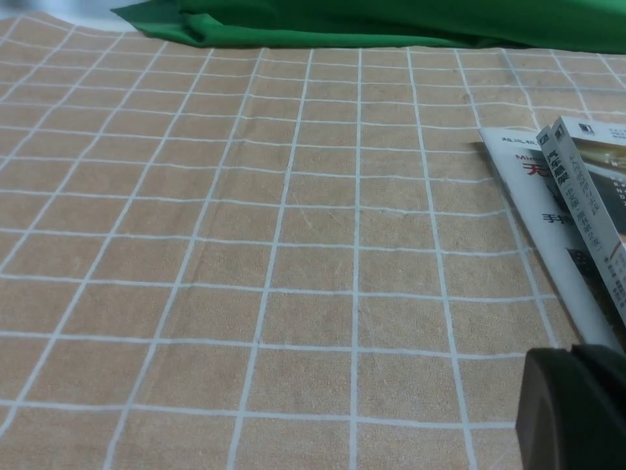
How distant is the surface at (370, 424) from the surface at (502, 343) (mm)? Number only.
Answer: 88
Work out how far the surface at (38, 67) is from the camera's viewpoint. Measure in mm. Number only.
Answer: 616
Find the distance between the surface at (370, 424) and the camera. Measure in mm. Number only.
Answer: 277
